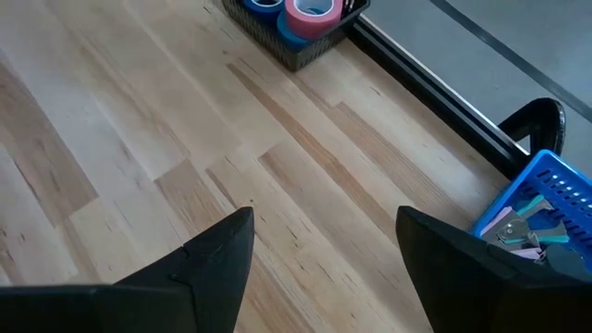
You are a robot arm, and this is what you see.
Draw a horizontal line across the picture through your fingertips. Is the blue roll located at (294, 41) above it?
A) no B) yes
B) yes
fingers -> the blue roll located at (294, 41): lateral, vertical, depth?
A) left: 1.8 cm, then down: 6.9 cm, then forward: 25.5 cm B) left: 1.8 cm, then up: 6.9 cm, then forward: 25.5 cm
B) left: 1.8 cm, then up: 6.9 cm, then forward: 25.5 cm
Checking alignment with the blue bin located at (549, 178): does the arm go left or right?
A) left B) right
B) right
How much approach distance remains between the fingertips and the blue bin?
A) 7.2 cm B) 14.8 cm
B) 14.8 cm
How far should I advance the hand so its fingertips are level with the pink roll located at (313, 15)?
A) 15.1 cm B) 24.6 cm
B) 24.6 cm
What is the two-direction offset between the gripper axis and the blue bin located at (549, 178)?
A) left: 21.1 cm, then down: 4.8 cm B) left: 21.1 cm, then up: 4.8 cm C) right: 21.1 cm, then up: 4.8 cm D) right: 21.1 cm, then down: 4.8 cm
D) right: 21.1 cm, then down: 4.8 cm
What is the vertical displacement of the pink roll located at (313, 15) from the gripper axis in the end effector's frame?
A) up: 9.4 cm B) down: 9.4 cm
A) up: 9.4 cm
